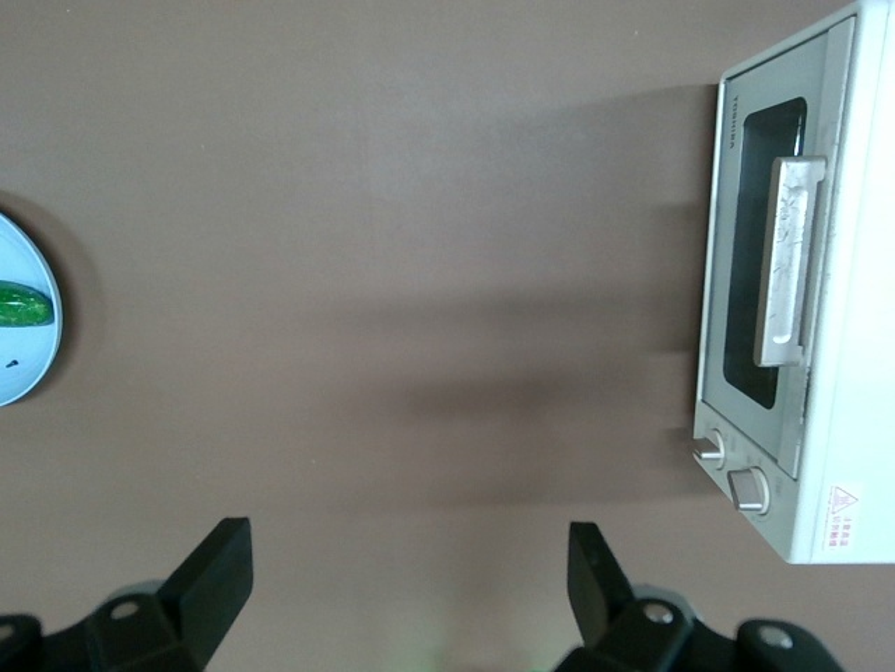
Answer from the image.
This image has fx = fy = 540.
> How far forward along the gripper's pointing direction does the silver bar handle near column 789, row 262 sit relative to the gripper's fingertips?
202 mm.
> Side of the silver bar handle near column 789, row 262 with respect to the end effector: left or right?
Right.
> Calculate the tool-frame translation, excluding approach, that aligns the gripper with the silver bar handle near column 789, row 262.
225 mm right and 76 mm up.
